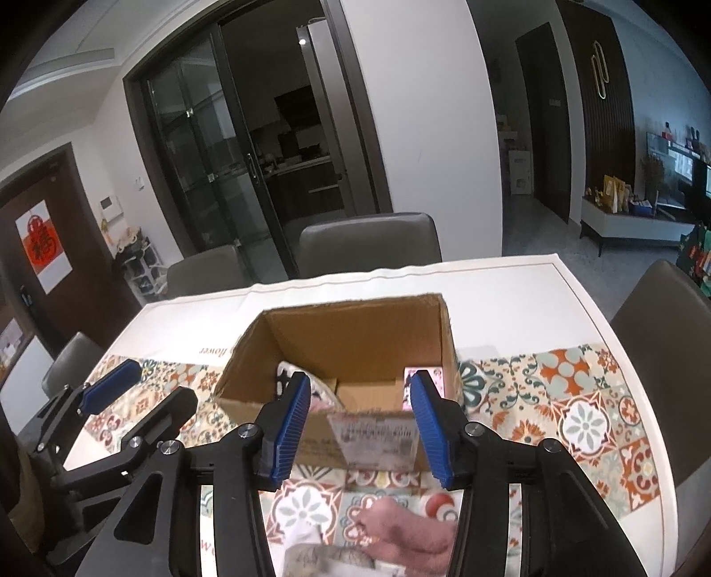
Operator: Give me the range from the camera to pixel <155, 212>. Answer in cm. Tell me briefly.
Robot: From the viewpoint of this photo, pixel <155, 212> is 152.1 cm away.
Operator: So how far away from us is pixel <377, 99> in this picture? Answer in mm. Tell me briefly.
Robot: Pixel <377, 99> has a depth from the camera of 1004 mm.
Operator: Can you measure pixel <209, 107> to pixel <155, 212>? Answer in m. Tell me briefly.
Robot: Going straight from pixel <209, 107> to pixel <155, 212> covers 0.874 m.
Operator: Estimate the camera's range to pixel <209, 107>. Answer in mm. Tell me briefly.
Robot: The distance between the lens and pixel <209, 107> is 1144 mm.
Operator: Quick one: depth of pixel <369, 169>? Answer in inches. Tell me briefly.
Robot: The distance from the camera to pixel <369, 169> is 52.3 in.
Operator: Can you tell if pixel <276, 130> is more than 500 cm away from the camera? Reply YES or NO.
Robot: NO.
